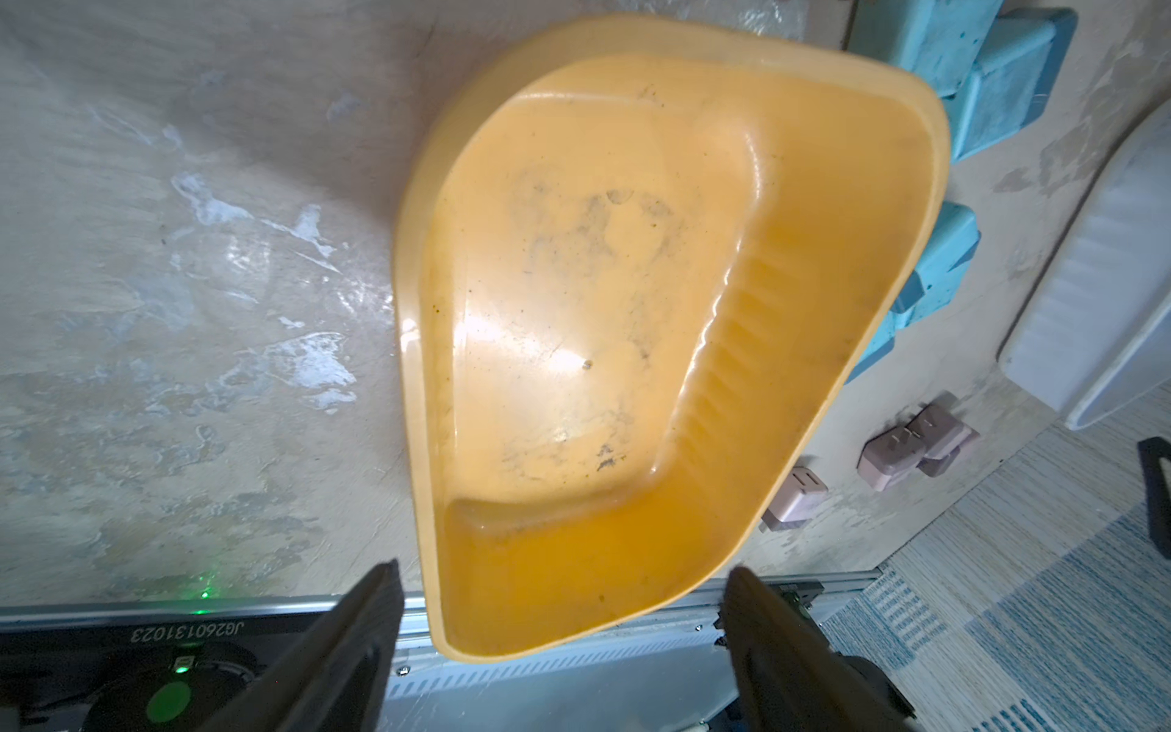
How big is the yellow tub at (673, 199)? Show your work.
Real size ≈ 18.4 cm
Opposite edges: (427, 606), (769, 38)
Size in pixels = sqrt((769 - 427)^2 + (606 - 38)^2) = 663 px
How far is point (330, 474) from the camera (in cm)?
18.6
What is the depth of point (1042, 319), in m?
0.32
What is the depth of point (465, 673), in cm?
33.8
